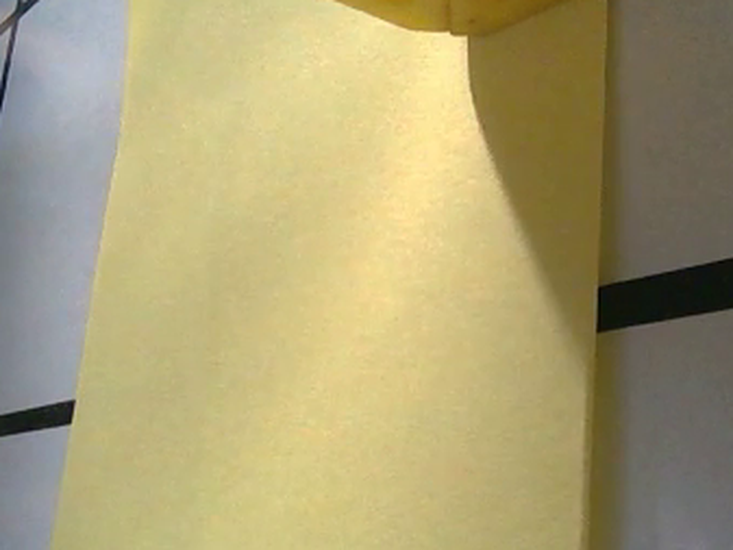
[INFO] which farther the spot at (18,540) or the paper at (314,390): the spot at (18,540)
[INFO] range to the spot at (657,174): 0.07 m
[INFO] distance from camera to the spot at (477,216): 0.08 m
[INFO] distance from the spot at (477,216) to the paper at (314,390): 0.03 m
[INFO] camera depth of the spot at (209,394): 0.11 m
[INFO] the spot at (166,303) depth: 0.13 m
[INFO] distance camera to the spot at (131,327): 0.13 m
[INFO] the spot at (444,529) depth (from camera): 0.08 m
